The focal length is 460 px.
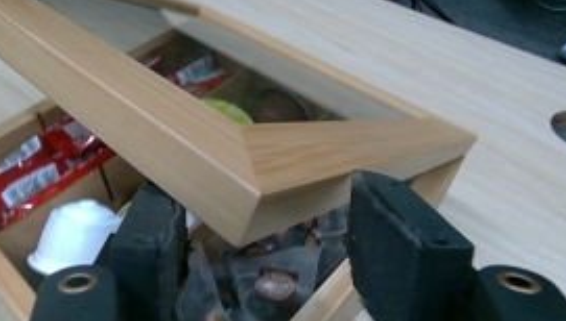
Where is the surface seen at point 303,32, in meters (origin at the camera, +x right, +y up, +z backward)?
(0.021, 0.137, -0.494)

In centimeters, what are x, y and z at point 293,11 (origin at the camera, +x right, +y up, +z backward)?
(1.0, 16.9, -52.5)

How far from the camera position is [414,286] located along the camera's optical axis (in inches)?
2.82

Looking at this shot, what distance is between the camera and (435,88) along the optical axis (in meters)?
0.440

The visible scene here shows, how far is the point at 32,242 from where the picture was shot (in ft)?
0.761

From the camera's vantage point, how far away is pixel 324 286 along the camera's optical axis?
20.9 centimetres

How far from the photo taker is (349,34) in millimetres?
496

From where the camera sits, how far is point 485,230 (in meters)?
0.332

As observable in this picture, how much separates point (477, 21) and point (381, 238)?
74.05 inches

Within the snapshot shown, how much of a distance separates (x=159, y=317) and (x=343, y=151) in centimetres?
6.9

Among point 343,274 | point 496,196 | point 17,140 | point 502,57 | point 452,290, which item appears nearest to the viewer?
point 452,290

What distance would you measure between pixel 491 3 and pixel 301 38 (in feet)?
5.389

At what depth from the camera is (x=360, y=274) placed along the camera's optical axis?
0.294ft

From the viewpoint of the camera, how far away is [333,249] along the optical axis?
0.810 ft

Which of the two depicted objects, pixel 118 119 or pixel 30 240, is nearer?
pixel 118 119

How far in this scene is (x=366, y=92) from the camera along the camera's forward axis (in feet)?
0.991

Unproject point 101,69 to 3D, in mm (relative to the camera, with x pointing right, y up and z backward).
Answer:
(-42, 21, -100)

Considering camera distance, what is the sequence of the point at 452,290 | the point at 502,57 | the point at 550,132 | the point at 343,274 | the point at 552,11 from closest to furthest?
the point at 452,290
the point at 343,274
the point at 550,132
the point at 502,57
the point at 552,11

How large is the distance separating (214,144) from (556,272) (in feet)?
0.999

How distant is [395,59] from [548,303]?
42.8 cm

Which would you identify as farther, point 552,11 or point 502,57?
point 552,11

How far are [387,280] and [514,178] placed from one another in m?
0.329

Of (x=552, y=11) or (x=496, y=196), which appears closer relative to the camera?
(x=496, y=196)
